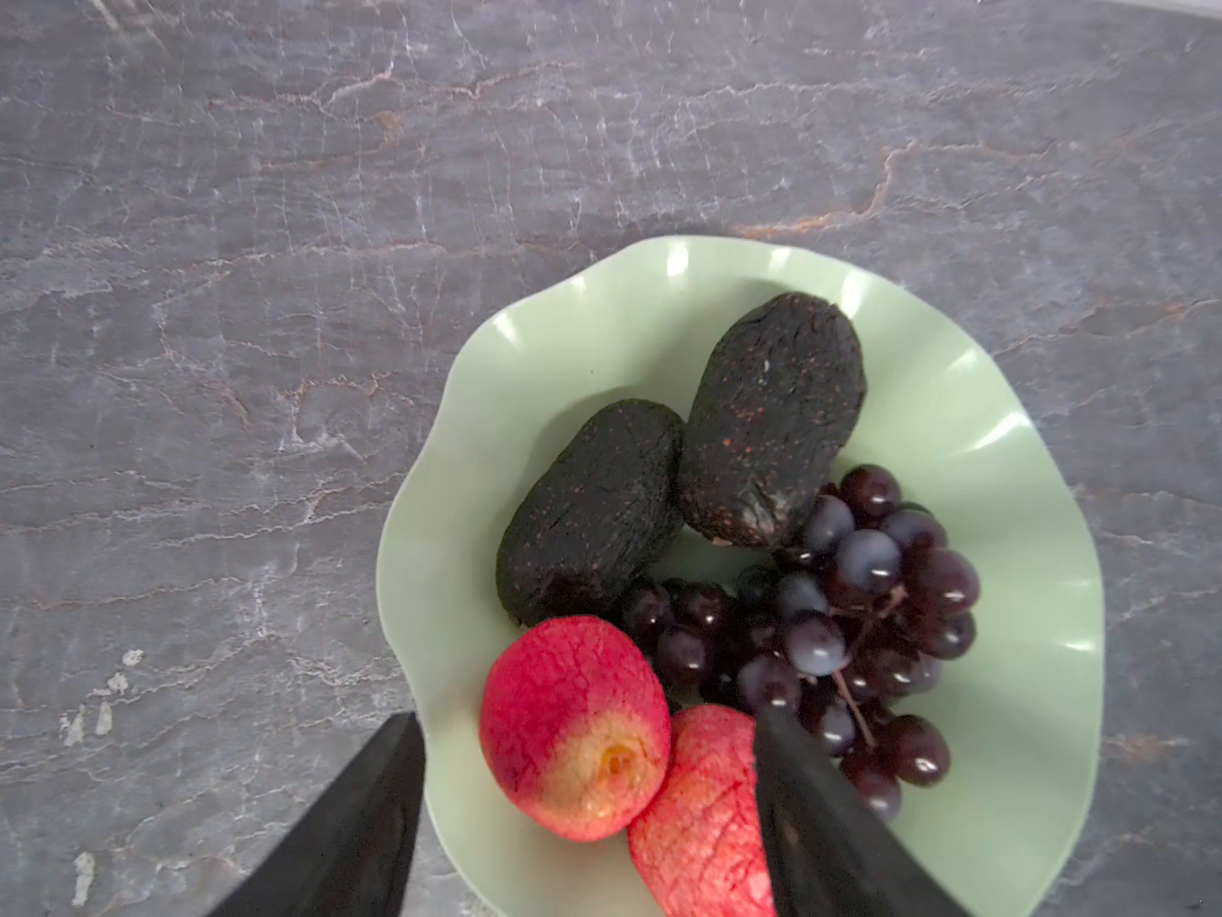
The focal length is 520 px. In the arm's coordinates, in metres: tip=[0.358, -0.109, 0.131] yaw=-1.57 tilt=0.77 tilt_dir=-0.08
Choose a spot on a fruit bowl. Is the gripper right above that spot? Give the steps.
Fruit bowl: at (622, 329)
Where the gripper would land: (559, 716)
Error right in the image ≈ 0.025 m
Error up in the image ≈ 0.120 m
Image right, in the arm's axes = (cos(yaw), sin(yaw)) = (cos(-1.57), sin(-1.57)) = (0.001, -1.000)
Image up, in the arm's axes = (-sin(yaw), cos(yaw)) = (1.000, 0.001)
Move = error right * image right + error up * image up = 0.025 * (0.001, -1.000) + 0.120 * (1.000, 0.001) = (0.120, -0.025) m
Goal = tip + move = (0.358, -0.109) + (0.120, -0.025) = (0.478, -0.134) m
Length of the move = sqrt(0.120^2 + (-0.025)^2) = 0.123 m
Lined up (within 0.02 m)? 0.123 >= 0.02, so no
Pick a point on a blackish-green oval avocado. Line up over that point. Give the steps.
Blackish-green oval avocado: at (596, 520)
Where the gripper would land: (559, 716)
Error right in the image ≈ 0.014 m
Error up in the image ≈ 0.051 m
Image right, in the arm's axes = (cos(yaw), sin(yaw)) = (cos(-1.57), sin(-1.57)) = (0.001, -1.000)
Image up, in the arm's axes = (-sin(yaw), cos(yaw)) = (1.000, 0.001)
Move = error right * image right + error up * image up = 0.014 * (0.001, -1.000) + 0.051 * (1.000, 0.001) = (0.051, -0.014) m
Goal = tip + move = (0.358, -0.109) + (0.051, -0.014) = (0.409, -0.123) m
Length of the move = sqrt(0.051^2 + (-0.014)^2) = 0.053 m
Lined up to begin with (within 0.02 m)? 0.053 >= 0.02, so no
